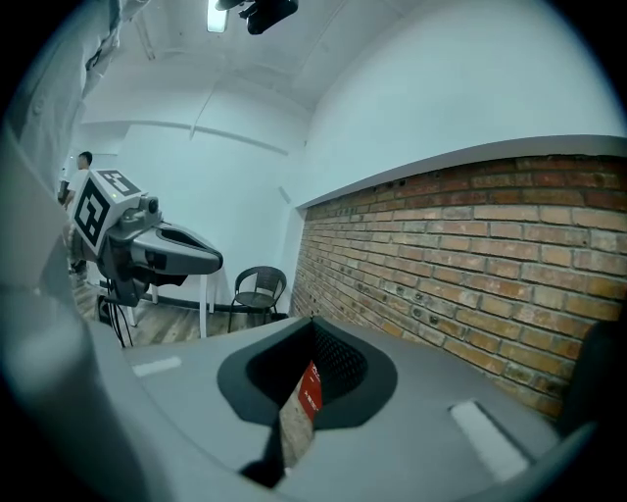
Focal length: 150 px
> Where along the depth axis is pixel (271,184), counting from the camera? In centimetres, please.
165.6
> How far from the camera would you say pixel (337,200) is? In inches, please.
46.5
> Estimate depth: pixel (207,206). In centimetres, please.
138.2
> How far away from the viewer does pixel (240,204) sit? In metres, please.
1.535
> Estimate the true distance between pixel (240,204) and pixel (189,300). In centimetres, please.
128.6
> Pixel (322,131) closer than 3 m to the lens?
Yes.
